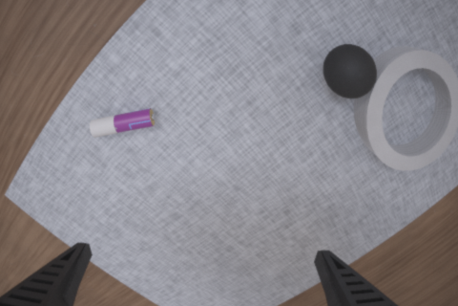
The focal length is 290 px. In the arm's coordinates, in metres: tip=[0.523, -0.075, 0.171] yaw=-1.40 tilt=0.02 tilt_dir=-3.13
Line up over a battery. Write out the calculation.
Battery: at (122, 122)
Going straight down, the gripper lands at: (207, 139)
Offset right in the picture ≈ -0.064 m
Offset up in the picture ≈ 0.018 m
Picture right, in the arm's axes = (cos(yaw), sin(yaw)) = (cos(-1.40), sin(-1.40)) = (0.170, -0.985)
Picture up, in the arm's axes = (-sin(yaw), cos(yaw)) = (0.985, 0.170)
Move = offset right × picture right + offset up × picture up = -0.064 × (0.170, -0.985) + 0.018 × (0.985, 0.170) = (0.007, 0.066) m
New position = tip + move = (0.523, -0.075) + (0.007, 0.066) = (0.530, -0.009) m
Length of the move = √(0.007² + 0.066²) = 0.066 m
Already lined up (within 0.02 m)? 0.066 ≥ 0.02, so no
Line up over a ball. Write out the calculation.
Ball: at (349, 71)
Going straight down, the gripper lands at: (207, 139)
Offset right in the picture ≈ 0.090 m
Offset up in the picture ≈ 0.070 m
Picture right, in the arm's axes = (cos(yaw), sin(yaw)) = (cos(-1.40), sin(-1.40)) = (0.170, -0.985)
Picture up, in the arm's axes = (-sin(yaw), cos(yaw)) = (0.985, 0.170)
Move = offset right × picture right + offset up × picture up = 0.090 × (0.170, -0.985) + 0.070 × (0.985, 0.170) = (0.084, -0.077) m
New position = tip + move = (0.523, -0.075) + (0.084, -0.077) = (0.607, -0.152) m
Length of the move = √(0.084² + (-0.077)²) = 0.114 m
Already lined up (within 0.02 m)? 0.114 ≥ 0.02, so no
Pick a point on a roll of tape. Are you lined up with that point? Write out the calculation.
Roll of tape: at (438, 122)
Going straight down, the gripper lands at: (207, 139)
Offset right in the picture ≈ 0.207 m
Offset up in the picture ≈ 0.039 m
Picture right, in the arm's axes = (cos(yaw), sin(yaw)) = (cos(-1.40), sin(-1.40)) = (0.170, -0.985)
Picture up, in the arm's axes = (-sin(yaw), cos(yaw)) = (0.985, 0.170)
Move = offset right × picture right + offset up × picture up = 0.207 × (0.170, -0.985) + 0.039 × (0.985, 0.170) = (0.074, -0.197) m
New position = tip + move = (0.523, -0.075) + (0.074, -0.197) = (0.597, -0.272) m
Length of the move = √(0.074² + (-0.197)²) = 0.210 m
Lined up (within 0.02 m)? 0.210 ≥ 0.02, so no
